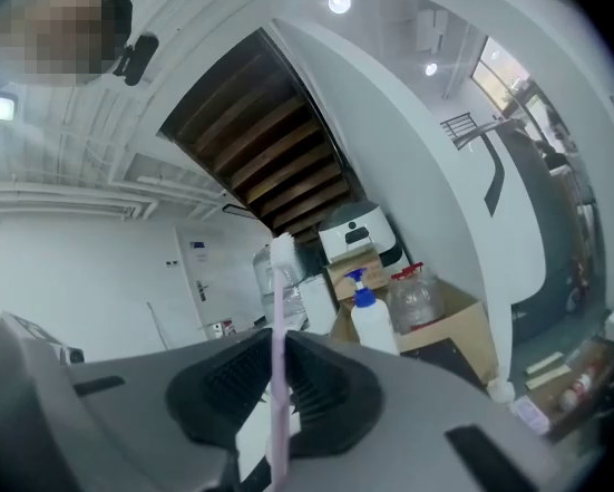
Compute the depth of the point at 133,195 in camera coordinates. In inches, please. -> 51
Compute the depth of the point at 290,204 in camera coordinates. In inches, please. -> 85
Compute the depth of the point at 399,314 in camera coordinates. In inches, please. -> 29
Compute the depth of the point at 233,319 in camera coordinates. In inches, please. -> 98
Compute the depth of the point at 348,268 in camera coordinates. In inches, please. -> 37
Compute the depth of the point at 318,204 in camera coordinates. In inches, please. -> 82
